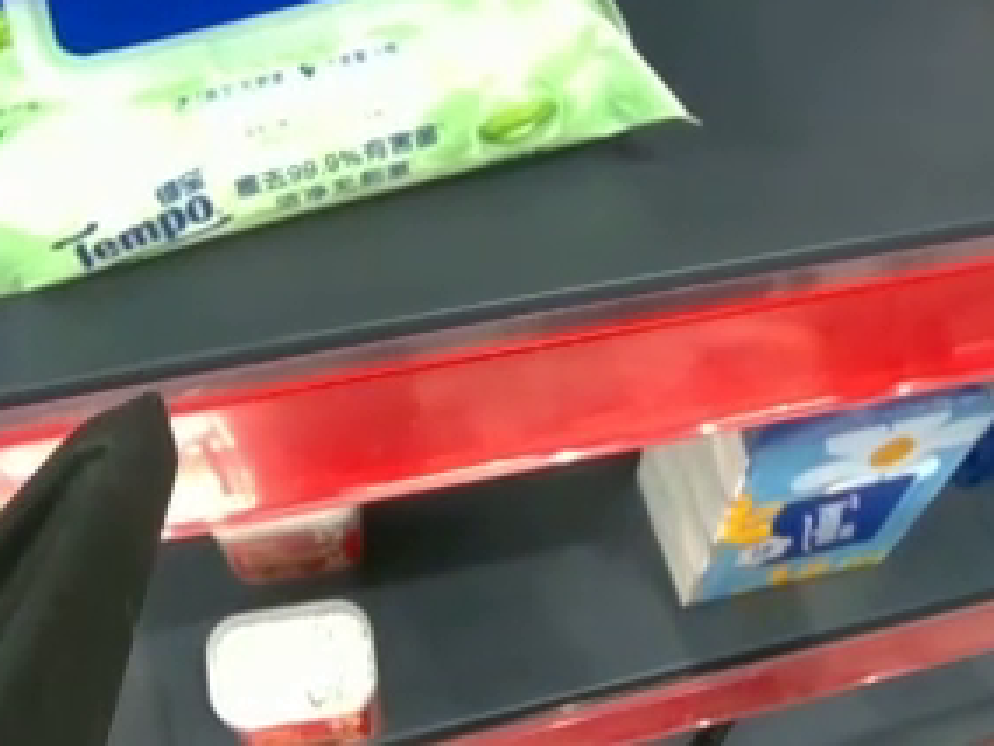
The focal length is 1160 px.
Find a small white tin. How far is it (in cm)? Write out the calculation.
Position in the image: (292, 677)
Endpoints: (206, 695), (376, 671)
Span in pixels = sqrt((376 - 206)^2 + (695 - 671)^2) = 172 px
Actual span: about 8.8 cm
Depth = focal length * actual span / span in pixels = 1160 * 8.8 / 172 = 59.3 cm
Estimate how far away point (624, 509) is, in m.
0.75
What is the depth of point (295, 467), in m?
0.30
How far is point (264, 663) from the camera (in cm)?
60.4
